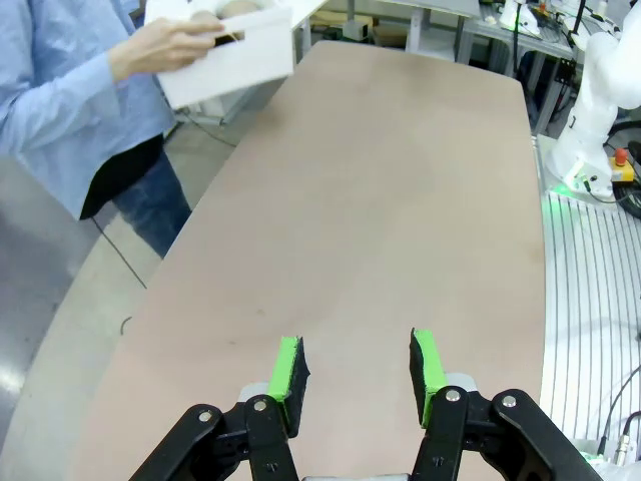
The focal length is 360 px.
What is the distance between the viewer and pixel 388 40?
2309 mm

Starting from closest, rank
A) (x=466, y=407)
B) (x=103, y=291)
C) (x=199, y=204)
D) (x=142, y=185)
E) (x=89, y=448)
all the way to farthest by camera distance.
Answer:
(x=466, y=407)
(x=89, y=448)
(x=199, y=204)
(x=142, y=185)
(x=103, y=291)

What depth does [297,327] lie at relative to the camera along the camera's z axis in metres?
0.489

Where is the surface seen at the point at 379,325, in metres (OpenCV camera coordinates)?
(0.070, 0.090, 0.487)

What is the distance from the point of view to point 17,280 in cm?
161.0

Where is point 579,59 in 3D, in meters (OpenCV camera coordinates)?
(1.320, -1.048, 1.365)

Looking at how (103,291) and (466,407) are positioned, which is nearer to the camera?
(466,407)

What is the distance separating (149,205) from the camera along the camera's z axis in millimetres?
750

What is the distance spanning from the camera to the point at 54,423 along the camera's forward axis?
3.883 ft

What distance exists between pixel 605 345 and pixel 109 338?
1788 mm

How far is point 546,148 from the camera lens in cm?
88.1

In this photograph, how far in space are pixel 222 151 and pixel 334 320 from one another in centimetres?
185.2

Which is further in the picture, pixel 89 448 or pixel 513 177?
pixel 513 177

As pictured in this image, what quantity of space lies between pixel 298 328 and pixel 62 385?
59.58 inches

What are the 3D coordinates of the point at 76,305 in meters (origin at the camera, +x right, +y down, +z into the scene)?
(-1.273, 0.231, 1.523)

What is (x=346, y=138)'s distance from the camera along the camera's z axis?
0.701 m

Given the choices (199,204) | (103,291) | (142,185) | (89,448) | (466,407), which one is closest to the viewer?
(466,407)

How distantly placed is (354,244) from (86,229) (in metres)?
1.902

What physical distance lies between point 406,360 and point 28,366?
6.181 ft

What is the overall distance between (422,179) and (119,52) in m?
0.542

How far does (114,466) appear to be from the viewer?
37.7 cm

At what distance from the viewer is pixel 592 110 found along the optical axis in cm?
63.4

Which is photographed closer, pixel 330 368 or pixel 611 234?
pixel 330 368
